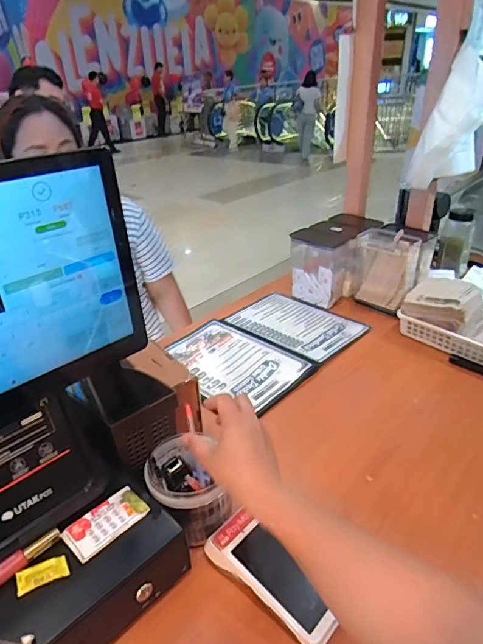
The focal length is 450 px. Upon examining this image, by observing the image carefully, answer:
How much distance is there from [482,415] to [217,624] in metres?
0.588

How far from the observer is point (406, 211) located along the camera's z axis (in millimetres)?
1257

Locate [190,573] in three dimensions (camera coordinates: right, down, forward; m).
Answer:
(-0.066, 0.321, 0.577)

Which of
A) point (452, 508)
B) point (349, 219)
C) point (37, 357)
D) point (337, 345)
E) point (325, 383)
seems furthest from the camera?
point (349, 219)

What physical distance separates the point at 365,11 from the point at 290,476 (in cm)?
108.2

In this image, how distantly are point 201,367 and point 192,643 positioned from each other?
544 millimetres

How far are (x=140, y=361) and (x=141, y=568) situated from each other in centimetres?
30.8

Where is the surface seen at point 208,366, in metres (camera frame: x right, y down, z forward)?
(-0.071, 0.097, 0.978)

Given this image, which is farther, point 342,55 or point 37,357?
point 342,55

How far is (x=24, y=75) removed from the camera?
1.789 m

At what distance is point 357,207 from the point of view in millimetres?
1315

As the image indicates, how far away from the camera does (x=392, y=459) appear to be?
735 mm

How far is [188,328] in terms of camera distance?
1.459m

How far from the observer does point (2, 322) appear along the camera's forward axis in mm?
432

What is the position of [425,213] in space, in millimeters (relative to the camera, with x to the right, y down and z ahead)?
(488, -286, 1193)

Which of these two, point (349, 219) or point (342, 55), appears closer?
point (342, 55)

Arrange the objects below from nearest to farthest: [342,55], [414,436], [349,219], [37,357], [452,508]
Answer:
1. [37,357]
2. [452,508]
3. [414,436]
4. [342,55]
5. [349,219]

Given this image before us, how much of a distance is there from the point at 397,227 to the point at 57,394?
113.5cm

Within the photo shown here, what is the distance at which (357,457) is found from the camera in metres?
0.741

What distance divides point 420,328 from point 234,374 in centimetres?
44.5

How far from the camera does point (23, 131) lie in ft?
3.393

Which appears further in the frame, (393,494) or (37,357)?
(393,494)

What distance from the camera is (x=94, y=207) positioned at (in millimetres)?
468
